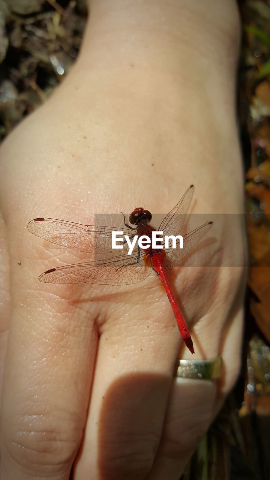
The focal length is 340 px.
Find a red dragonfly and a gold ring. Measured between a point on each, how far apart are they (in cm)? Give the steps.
Red dragonfly: pixel (120, 258), depth ≈ 12.9 cm
Gold ring: pixel (199, 368), depth ≈ 13.3 cm
Offset across the image ≈ 5.3 cm
Depth offset = 13.3 - 12.9 = 0.4 cm
Straight-line distance = sqrt(offset across the image^2 + depth offset^2) = sqrt(5.3^2 + 0.4^2) = 5.3 cm
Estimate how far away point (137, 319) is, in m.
0.123
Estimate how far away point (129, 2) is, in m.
0.155
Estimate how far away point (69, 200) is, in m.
0.118
